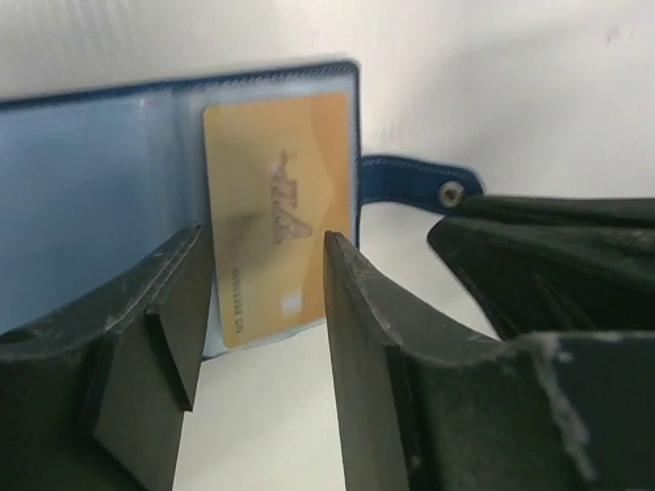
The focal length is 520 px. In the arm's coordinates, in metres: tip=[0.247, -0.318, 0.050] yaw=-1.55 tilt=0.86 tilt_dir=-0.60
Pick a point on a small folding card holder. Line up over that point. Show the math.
Small folding card holder: pixel (53, 189)
Spot straight below the gripper: (224, 214)
Error right in the image ≈ -0.052 m
Error up in the image ≈ 0.014 m
Image right, in the arm's axes = (cos(yaw), sin(yaw)) = (cos(-1.55), sin(-1.55)) = (0.021, -1.000)
Image up, in the arm's axes = (-sin(yaw), cos(yaw)) = (1.000, 0.021)
Move = error right × image right + error up × image up = -0.052 × (0.021, -1.000) + 0.014 × (1.000, 0.021) = (0.013, 0.052) m
Target = tip + move = (0.247, -0.318) + (0.013, 0.052) = (0.260, -0.266) m
Distance to move = √(0.013² + 0.052²) = 0.054 m
Lined up before moving (within 0.02 m)? 0.054 ≥ 0.02, so no
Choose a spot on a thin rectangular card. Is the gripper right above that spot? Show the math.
Thin rectangular card: pixel (278, 209)
Spot straight below the gripper: (224, 214)
Error right in the image ≈ 0.020 m
Error up in the image ≈ -0.001 m
Image right, in the arm's axes = (cos(yaw), sin(yaw)) = (cos(-1.55), sin(-1.55)) = (0.021, -1.000)
Image up, in the arm's axes = (-sin(yaw), cos(yaw)) = (1.000, 0.021)
Move = error right × image right + error up × image up = 0.020 × (0.021, -1.000) + (-0.001) × (1.000, 0.021) = (-0.001, -0.020) m
Target = tip + move = (0.247, -0.318) + (-0.001, -0.020) = (0.246, -0.338) m
Distance to move = √((-0.001)² + (-0.020)²) = 0.02002 m
Lined up (within 0.02 m)? 0.02002 ≥ 0.02, so no
